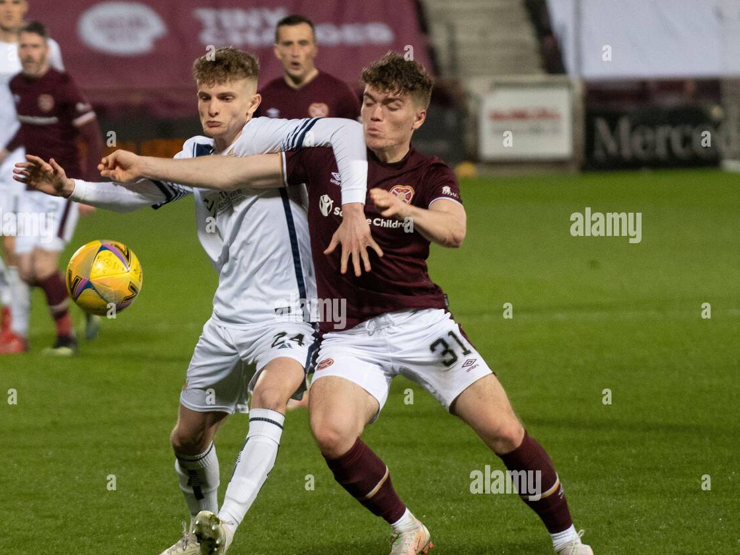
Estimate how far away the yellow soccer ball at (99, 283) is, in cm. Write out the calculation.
Edge pixels: (104, 239), (104, 316)
True size ≈ 30.2 cm
Size in pixels = 316 - 239 = 77 px
Focal length ≈ 1480 px
Distance from the camera = focal length · true size / size in pixels = 1480 · 30.2 / 77 = 580.5 cm
